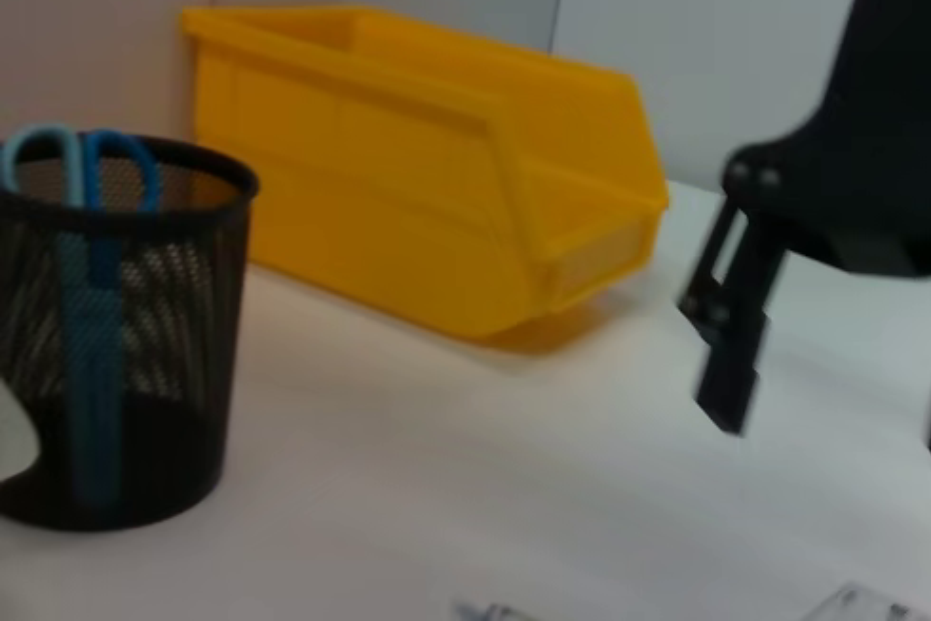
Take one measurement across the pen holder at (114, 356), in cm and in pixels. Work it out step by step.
Physical span ≈ 12.7 cm
Opposite edges: (129, 133), (129, 526)
Span in the image = 526 − 133 = 393 px
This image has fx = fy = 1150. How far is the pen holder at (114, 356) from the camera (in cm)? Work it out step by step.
Depth = focal length × physical span / span in the image = 1150 × 12.7 / 393 = 37.2 cm
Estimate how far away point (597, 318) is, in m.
0.595
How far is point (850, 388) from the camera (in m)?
0.569
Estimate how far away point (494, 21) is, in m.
0.860
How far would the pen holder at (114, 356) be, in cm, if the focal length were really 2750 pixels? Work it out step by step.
Depth = focal length × physical span / span in the image = 2750 × 12.7 / 393 = 88.9 cm
